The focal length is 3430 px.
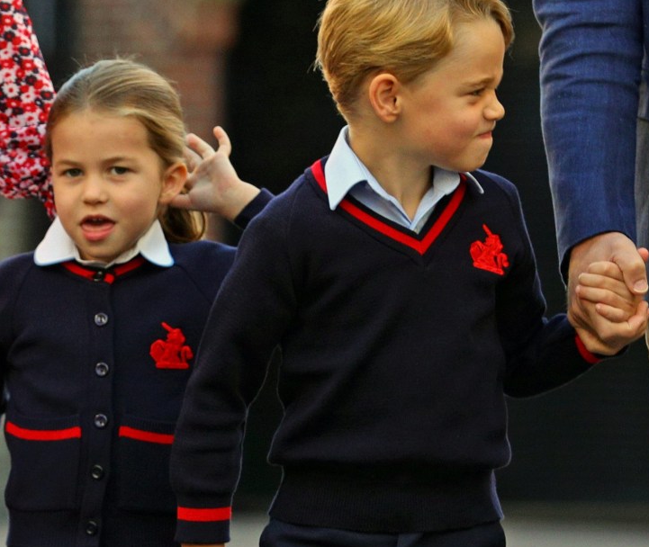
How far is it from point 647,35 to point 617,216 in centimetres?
31

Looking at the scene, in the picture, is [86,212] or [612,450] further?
[612,450]

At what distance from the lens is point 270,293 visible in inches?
219

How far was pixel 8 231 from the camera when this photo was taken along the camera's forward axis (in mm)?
16648

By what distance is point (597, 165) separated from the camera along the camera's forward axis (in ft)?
17.9

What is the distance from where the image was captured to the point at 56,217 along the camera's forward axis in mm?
6646

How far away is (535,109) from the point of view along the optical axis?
15.9 metres

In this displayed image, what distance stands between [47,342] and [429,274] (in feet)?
3.38

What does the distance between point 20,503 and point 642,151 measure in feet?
4.61

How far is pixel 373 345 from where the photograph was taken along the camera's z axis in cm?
554

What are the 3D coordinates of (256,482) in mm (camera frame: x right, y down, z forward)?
(-333, 1017, 16665)

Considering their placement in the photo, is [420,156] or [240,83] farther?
[240,83]

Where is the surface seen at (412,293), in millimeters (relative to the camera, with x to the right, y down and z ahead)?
(143, 33, 5548)

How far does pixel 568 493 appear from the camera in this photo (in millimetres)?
16175

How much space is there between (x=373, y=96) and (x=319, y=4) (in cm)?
1057

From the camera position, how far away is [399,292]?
18.2 ft

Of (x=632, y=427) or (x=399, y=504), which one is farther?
(x=632, y=427)

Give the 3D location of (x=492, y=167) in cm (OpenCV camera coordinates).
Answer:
(79, -50, 1609)

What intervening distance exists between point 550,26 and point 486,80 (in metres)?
0.24

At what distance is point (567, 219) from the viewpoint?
554 centimetres

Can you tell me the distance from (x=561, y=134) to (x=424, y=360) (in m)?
0.43
